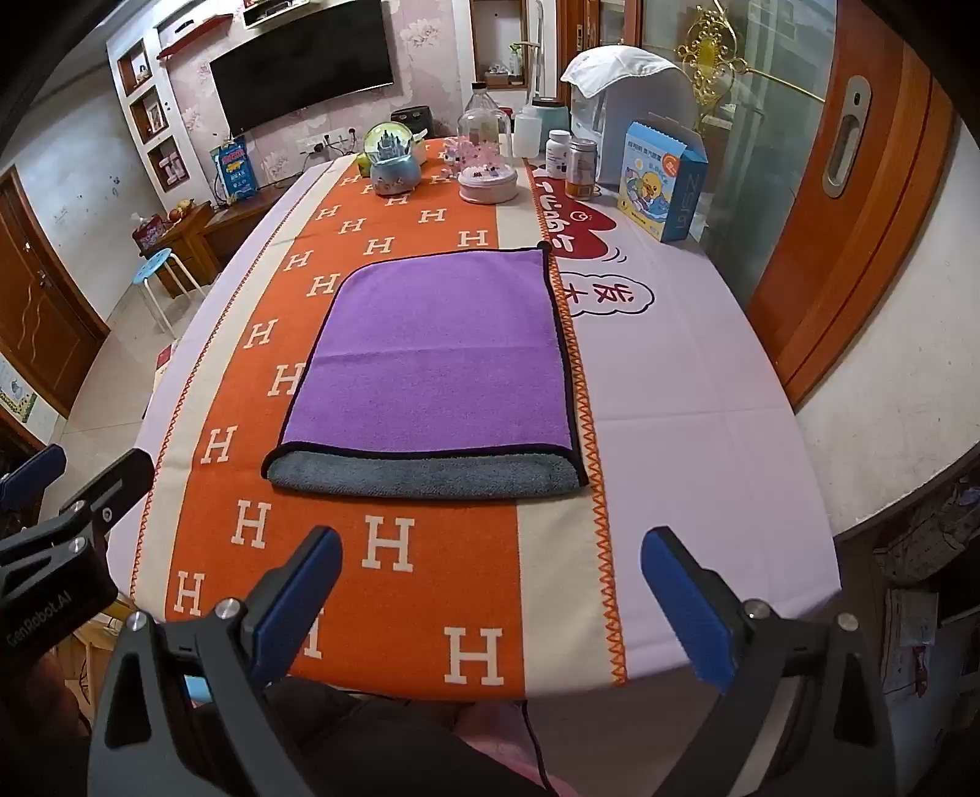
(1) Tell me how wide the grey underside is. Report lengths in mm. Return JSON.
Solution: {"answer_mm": 34}
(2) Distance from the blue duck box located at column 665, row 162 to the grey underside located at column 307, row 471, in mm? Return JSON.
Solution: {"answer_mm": 601}
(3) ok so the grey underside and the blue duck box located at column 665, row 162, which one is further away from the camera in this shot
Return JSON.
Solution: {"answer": "blue duck box"}
